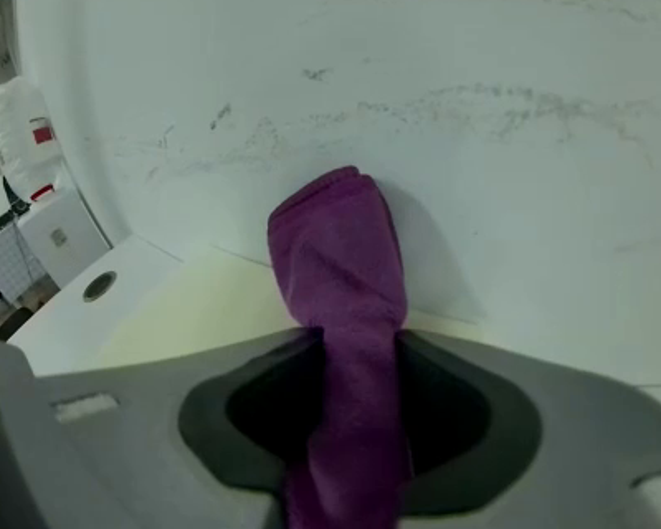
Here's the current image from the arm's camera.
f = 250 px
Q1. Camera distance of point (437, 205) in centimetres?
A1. 9.4 cm

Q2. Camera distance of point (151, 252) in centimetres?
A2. 38.0 cm

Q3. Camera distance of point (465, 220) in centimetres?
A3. 9.2 cm

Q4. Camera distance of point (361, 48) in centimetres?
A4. 6.5 cm

